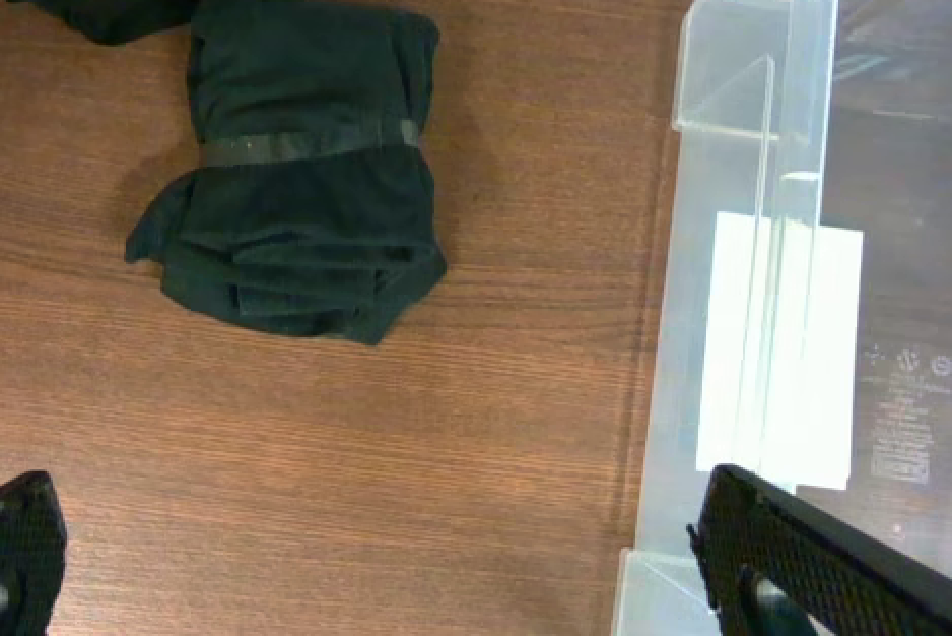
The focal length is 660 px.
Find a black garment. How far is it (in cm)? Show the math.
Location: (289, 232)
Edge pixels: (277, 331), (314, 2)
Apparent size = sqrt((314 - 277)**2 + (331 - 2)**2) = 331 px
Actual size ~ 15.1 cm
Distance = focal length * actual size / apparent size = 660 * 15.1 / 331 = 30.1 cm
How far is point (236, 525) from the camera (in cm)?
31.1
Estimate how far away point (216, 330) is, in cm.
32.2
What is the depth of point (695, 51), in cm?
32.0
